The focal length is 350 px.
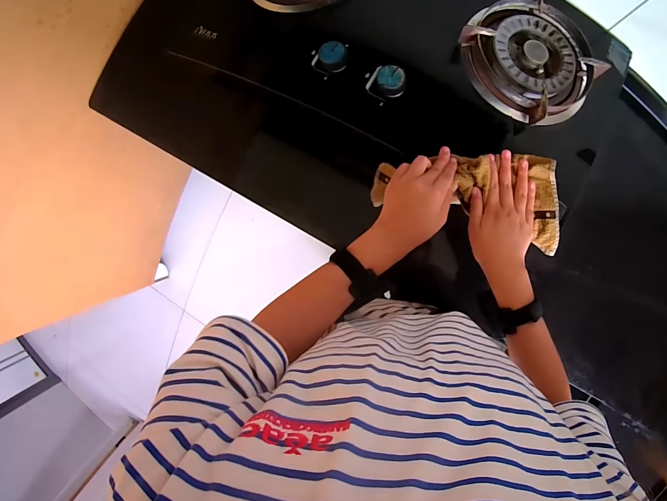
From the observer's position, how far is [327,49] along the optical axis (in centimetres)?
42.5

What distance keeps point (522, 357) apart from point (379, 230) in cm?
24.3

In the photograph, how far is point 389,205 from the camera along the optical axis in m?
0.425

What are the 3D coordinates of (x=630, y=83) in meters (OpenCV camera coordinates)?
(0.556, -0.337, 0.431)

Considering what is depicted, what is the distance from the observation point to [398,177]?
16.98 inches

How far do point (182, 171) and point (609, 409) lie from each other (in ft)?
4.882

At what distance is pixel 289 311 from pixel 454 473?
0.846 feet

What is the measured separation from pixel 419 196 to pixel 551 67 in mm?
312

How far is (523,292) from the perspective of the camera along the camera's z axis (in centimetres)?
39.7

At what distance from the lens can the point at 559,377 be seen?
0.359 m

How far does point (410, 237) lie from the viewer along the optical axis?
0.412 m

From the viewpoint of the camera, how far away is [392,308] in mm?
548

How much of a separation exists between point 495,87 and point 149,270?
1463mm

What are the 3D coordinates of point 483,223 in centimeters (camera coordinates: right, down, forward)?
(19.6, -3.7, 42.9)

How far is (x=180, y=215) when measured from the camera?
1.424m

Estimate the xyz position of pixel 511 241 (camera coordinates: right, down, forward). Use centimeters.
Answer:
(22.9, -1.3, 41.1)

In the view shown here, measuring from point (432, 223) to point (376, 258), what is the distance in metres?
0.084

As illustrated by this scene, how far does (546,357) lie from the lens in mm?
367
